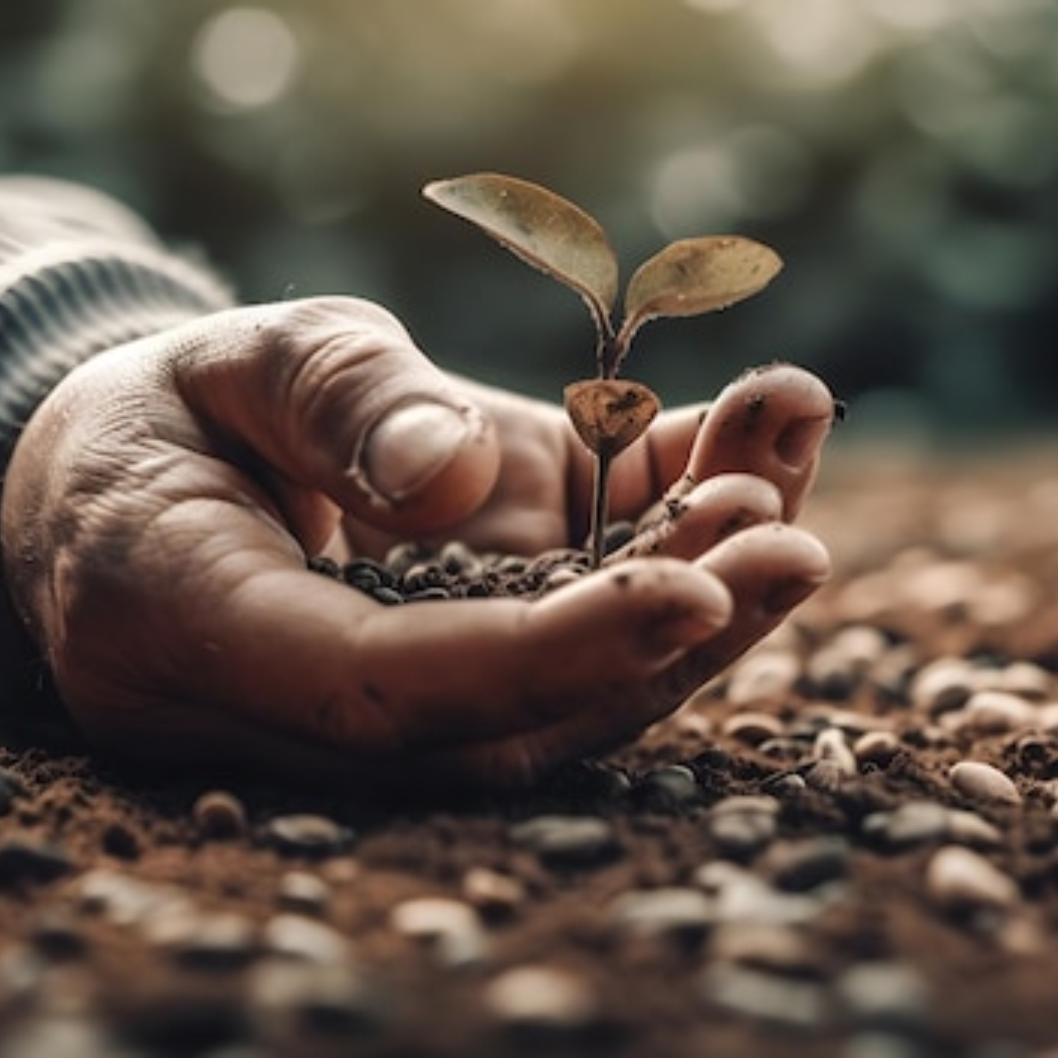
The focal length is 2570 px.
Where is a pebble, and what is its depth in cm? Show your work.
Pixel: (321, 996)
Edge pixels: (251, 984), (387, 1011)
Apparent size = sqrt((387 - 251)^2 + (1011 - 984)^2) = 139 px
True size: about 1.9 cm
Depth = focal length * true size / apparent size = 2570 * 1.9 / 139 = 35.1 cm
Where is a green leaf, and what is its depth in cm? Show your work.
Pixel: (538, 233)
Edge pixels: (432, 182), (619, 284)
Apparent size = sqrt((619 - 432)^2 + (284 - 182)^2) = 213 px
True size: about 3.6 cm
Depth = focal length * true size / apparent size = 2570 * 3.6 / 213 = 43.4 cm
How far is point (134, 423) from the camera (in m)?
0.456
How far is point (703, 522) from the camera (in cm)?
44.3
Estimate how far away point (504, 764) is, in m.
0.430
